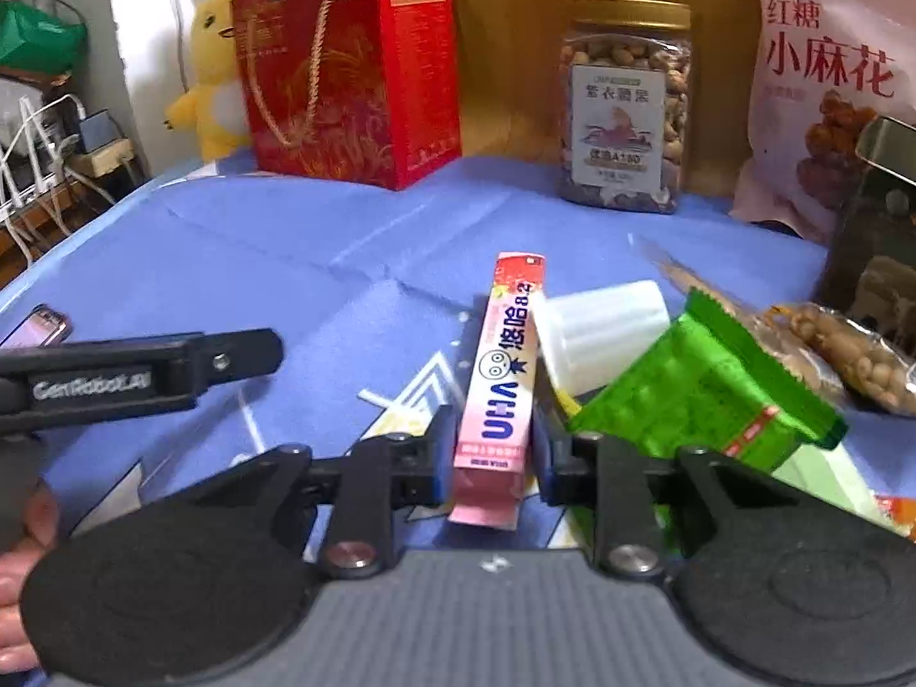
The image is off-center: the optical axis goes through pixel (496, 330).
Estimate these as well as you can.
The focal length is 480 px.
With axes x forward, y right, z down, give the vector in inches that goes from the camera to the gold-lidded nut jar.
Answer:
(10.9, 3.5, -6.4)
